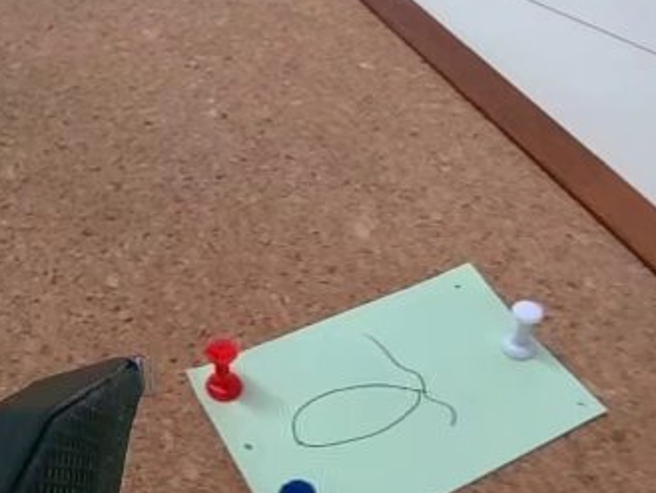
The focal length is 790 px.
which of the green note near [393, 408] and pixel [70, 78] does the camera see from farther away Answer: Pixel [70, 78]
Compare the depth of the red pushpin near [224, 368] and pixel [166, 76]. Which is farther? Answer: Pixel [166, 76]
What's the length of the vector from the green note near [393, 408] to the red pushpin near [224, 368]? Answer: 3.6 cm
Quick one: pixel [46, 392] nearer the lens than pixel [341, 92]? Answer: Yep
Tell me the distance between the camera and pixel [262, 454]. Answer: 15.3 cm
I want to know how far pixel [439, 36] is from the camera. Answer: 28.4 cm
